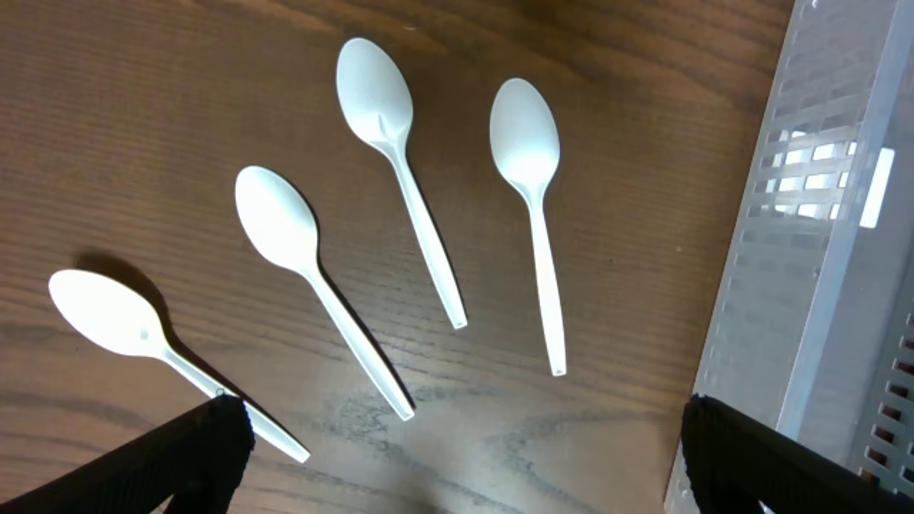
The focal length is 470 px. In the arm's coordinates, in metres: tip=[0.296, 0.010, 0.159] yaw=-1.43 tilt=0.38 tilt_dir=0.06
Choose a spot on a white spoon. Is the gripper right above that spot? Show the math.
White spoon: pixel (521, 123)
Going straight down, the gripper lands at: (448, 292)
Offset right in the image: about 0.039 m
Offset up in the image: about 0.094 m
Image right, in the arm's axes = (cos(yaw), sin(yaw)) = (cos(-1.43), sin(-1.43)) = (0.140, -0.990)
Image up, in the arm's axes = (-sin(yaw), cos(yaw)) = (0.990, 0.140)
Move = offset right * image right + offset up * image up = 0.039 * (0.140, -0.990) + 0.094 * (0.990, 0.140) = (0.099, -0.025) m
Goal = tip + move = (0.296, 0.010) + (0.099, -0.025) = (0.395, -0.015) m
Length of the move = sqrt(0.099^2 + (-0.025)^2) = 0.102 m
Lined up (within 0.02 m)? 0.102 >= 0.02, so no
